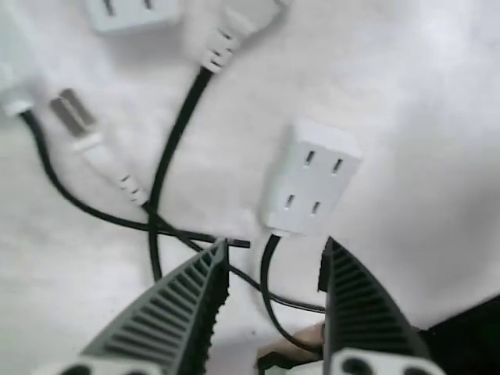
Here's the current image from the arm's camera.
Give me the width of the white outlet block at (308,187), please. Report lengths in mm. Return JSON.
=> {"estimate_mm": 34}
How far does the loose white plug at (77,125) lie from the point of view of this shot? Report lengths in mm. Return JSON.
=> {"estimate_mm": 138}
